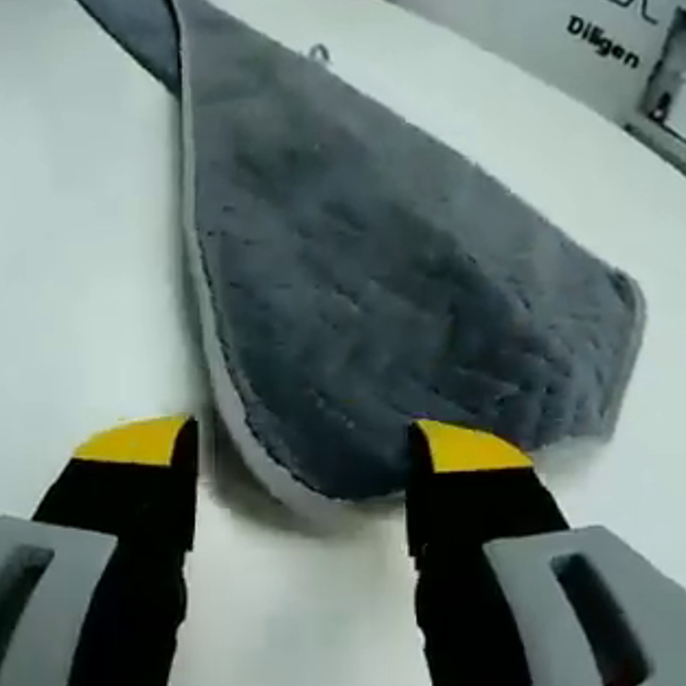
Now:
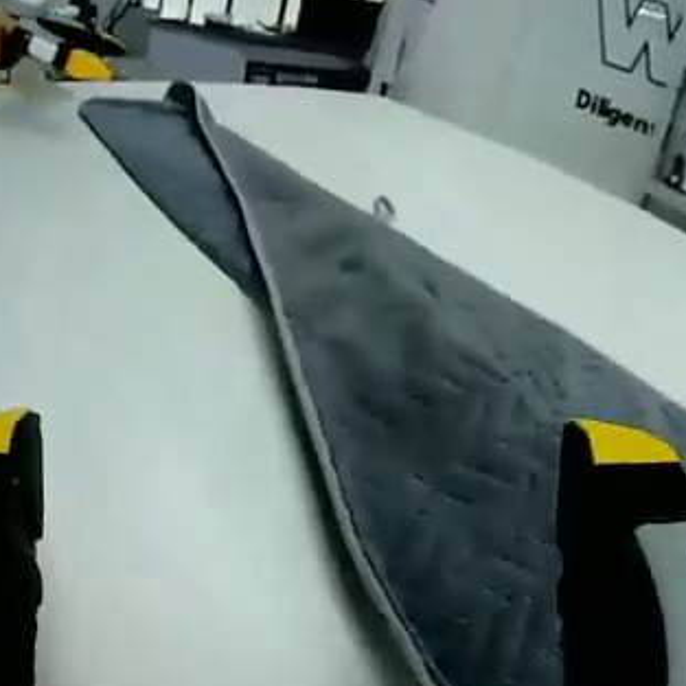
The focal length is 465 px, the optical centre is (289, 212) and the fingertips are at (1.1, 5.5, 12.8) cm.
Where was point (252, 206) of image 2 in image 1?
[190, 38]
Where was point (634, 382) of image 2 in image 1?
[529, 213]
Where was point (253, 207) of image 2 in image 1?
[190, 38]
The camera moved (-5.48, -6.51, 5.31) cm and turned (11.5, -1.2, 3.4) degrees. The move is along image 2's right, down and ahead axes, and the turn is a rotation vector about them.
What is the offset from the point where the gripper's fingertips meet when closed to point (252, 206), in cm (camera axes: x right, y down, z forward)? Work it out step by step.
Same point in image 1: (190, 38)
Lens distortion: too large to triangulate
Estimated depth ≈ 35.4 cm
Right of the camera = (x - centre x) * depth / focal length = (252 - 289) * 35.4 / 465 = -2.8 cm
Down from the camera = (y - centre y) * depth / focal length = (206 - 212) * 35.4 / 465 = -0.5 cm
From the fingertips = (right, down, depth) - fingertips = (-2.8, -0.5, 35.4) - (1.1, 5.5, 12.8) = (-3.9, -6.0, 22.6) cm
Between the fingers? no
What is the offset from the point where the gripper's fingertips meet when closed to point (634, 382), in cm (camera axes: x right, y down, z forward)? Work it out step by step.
Same point in image 1: (529, 213)
Lens distortion: too large to triangulate
Estimated depth ≈ 23.2 cm
Right of the camera ≈ 23.1 cm
Down from the camera ≈ 11.4 cm
From the fingertips = (right, down, depth) - fingertips = (23.1, 11.4, 23.2) - (1.1, 5.5, 12.8) = (22.0, 5.9, 10.4) cm
Between the fingers? no
